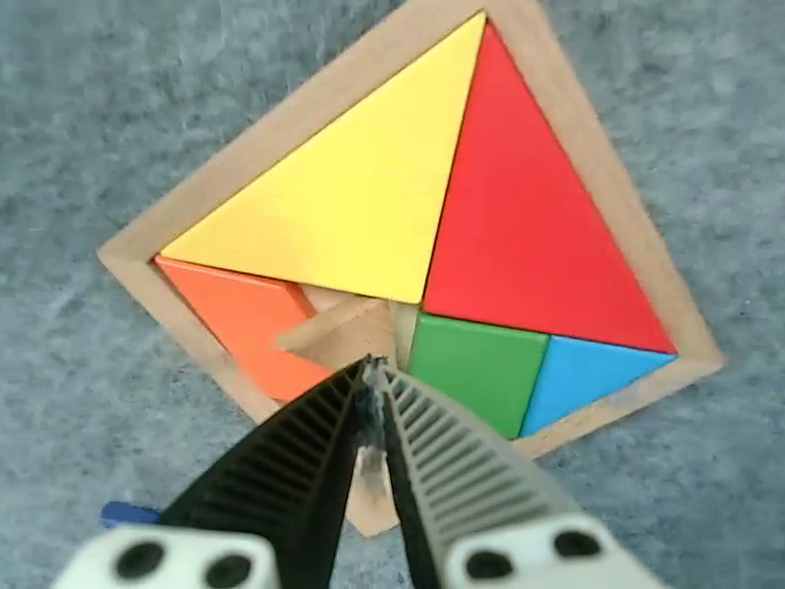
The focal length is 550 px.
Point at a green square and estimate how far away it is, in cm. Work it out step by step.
Pixel: (478, 369)
Edges: (409, 360), (534, 387)
Size in the image = √((534 - 409)² + (387 - 360)²) = 128 px
Actual size ≈ 3.6 cm
Distance = focal length · actual size / size in the image = 550 · 3.6 / 128 = 15.5 cm
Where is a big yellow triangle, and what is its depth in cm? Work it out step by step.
Pixel: (357, 184)
Edges: (320, 131), (426, 273)
Size in the image = √((426 - 320)² + (273 - 131)²) = 177 px
Actual size ≈ 4.3 cm
Distance = focal length · actual size / size in the image = 550 · 4.3 / 177 = 13.4 cm
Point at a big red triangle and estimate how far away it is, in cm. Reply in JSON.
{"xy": [528, 234], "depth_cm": 13.5}
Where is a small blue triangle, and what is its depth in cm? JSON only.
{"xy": [589, 374], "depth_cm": 15.1}
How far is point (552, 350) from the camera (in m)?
0.148
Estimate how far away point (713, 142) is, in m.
0.133
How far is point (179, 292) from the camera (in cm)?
14.8
